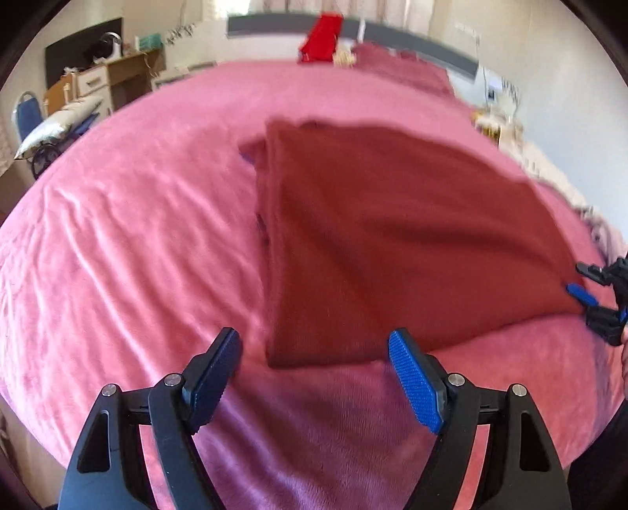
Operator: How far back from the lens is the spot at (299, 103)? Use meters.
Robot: 0.42 m
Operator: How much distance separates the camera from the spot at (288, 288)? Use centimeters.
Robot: 14 cm
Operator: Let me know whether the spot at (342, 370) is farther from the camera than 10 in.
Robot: no
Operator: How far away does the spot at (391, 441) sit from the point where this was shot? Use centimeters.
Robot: 10 cm
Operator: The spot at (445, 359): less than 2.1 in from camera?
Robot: no
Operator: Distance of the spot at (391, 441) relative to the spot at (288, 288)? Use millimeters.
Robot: 107 mm
